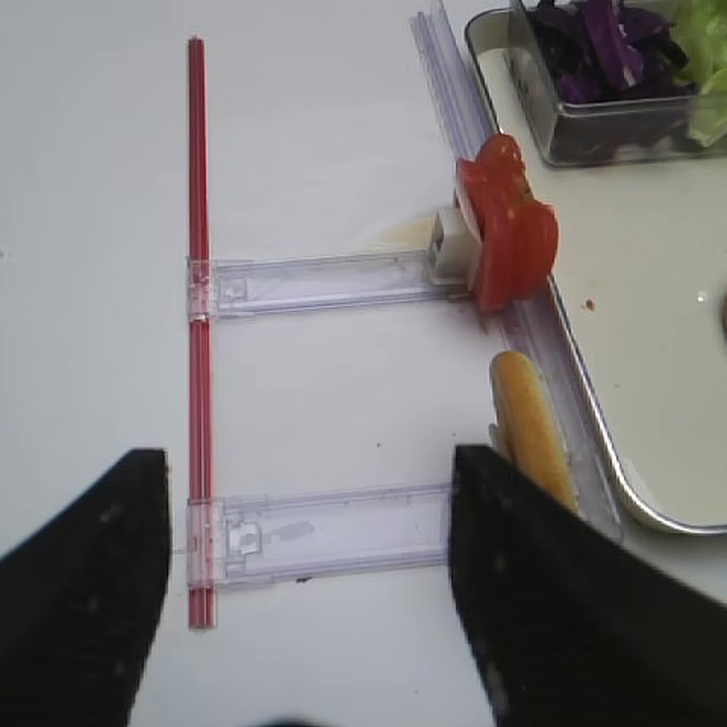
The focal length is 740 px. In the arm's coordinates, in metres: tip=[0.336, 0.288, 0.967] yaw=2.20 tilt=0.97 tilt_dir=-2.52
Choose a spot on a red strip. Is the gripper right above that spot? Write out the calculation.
Red strip: at (202, 446)
Going straight down, the gripper lands at: (303, 697)
Error right in the picture ≈ -0.048 m
Error up in the picture ≈ 0.109 m
Picture right, in the arm's axes = (cos(yaw), sin(yaw)) = (cos(2.20), sin(2.20)) = (-0.589, 0.808)
Picture up, in the arm's axes = (-sin(yaw), cos(yaw)) = (-0.808, -0.589)
Move = error right · picture right + error up · picture up = -0.048 · (-0.589, 0.808) + 0.109 · (-0.808, -0.589) = (-0.060, -0.103) m
New position = tip + move = (0.336, 0.288) + (-0.060, -0.103) = (0.276, 0.185) m
Distance to move = √((-0.060)² + (-0.103)²) = 0.119 m
Lined up (within 0.02 m)? 0.119 ≥ 0.02, so no
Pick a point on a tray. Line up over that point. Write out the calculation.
Tray: at (692, 432)
Going straight down, the gripper lands at: (303, 697)
Error right in the picture ≈ 0.186 m
Error up in the picture ≈ 0.112 m
Picture right, in the arm's axes = (cos(yaw), sin(yaw)) = (cos(2.20), sin(2.20)) = (-0.589, 0.808)
Picture up, in the arm's axes = (-sin(yaw), cos(yaw)) = (-0.808, -0.589)
Move = error right · picture right + error up · picture up = 0.186 · (-0.589, 0.808) + 0.112 · (-0.808, -0.589) = (-0.200, 0.084) m
New position = tip + move = (0.336, 0.288) + (-0.200, 0.084) = (0.136, 0.372) m
Distance to move = √((-0.200)² + 0.084²) = 0.217 m
Lined up to begin with (within 0.02 m)? 0.217 ≥ 0.02, so no
